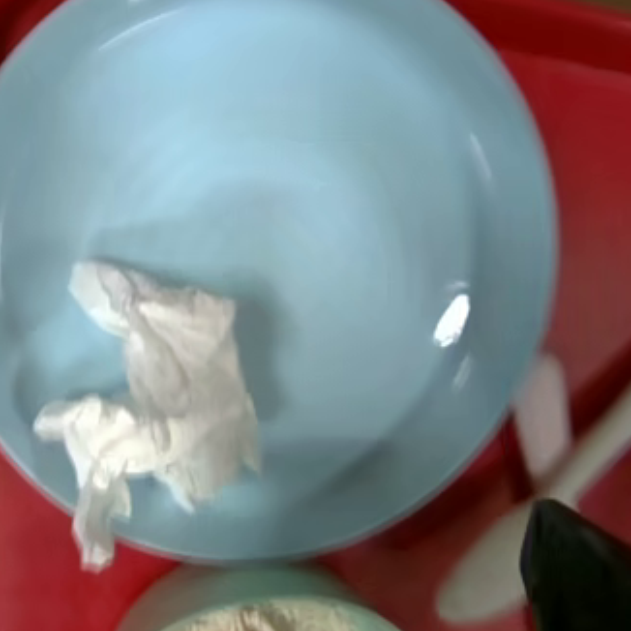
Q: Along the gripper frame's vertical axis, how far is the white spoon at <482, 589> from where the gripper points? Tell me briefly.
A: Shift 109 millimetres down.
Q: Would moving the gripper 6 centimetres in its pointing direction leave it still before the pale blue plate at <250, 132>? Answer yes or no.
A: Yes
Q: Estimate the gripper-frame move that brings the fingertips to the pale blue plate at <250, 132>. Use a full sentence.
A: The gripper should go 1 millimetre to the left, 37 millimetres up and 124 millimetres forward.
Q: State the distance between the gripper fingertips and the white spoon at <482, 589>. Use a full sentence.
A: Right now, the white spoon at <482, 589> is 157 millimetres from the gripper tips.
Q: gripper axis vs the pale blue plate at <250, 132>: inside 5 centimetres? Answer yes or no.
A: Yes
